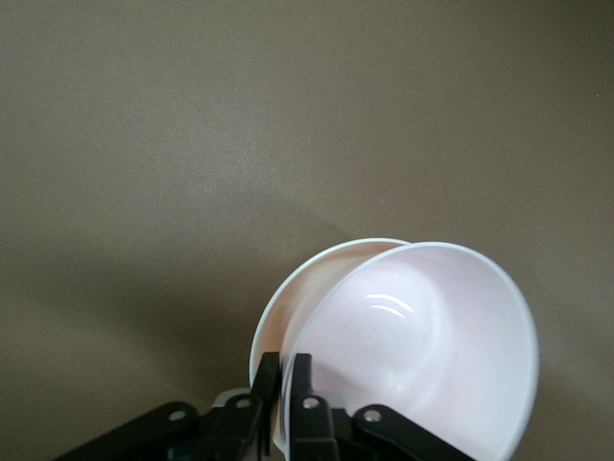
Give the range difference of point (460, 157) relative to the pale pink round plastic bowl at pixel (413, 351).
4.1 cm
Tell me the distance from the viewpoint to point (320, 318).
17.9 cm
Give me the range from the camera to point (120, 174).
19.3 cm
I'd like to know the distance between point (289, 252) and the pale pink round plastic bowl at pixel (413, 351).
8.4 cm
